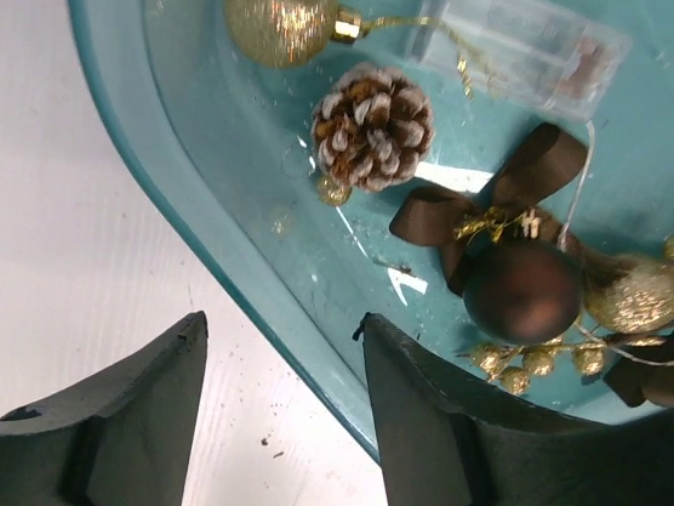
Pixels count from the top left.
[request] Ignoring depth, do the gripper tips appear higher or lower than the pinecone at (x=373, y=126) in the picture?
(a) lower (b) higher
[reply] (a)
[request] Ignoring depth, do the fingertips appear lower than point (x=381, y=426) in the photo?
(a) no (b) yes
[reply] (a)
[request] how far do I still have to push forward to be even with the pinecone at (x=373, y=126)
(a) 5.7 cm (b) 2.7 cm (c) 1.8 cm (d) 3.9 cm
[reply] (a)
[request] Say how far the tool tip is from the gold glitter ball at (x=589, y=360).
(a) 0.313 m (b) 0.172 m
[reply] (b)
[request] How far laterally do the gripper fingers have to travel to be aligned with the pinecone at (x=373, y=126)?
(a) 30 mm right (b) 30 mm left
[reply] (a)
